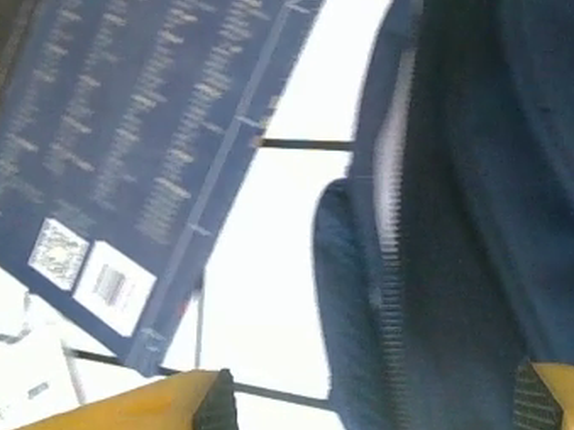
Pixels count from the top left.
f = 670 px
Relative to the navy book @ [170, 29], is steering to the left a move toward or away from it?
toward

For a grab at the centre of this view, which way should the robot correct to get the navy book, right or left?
left

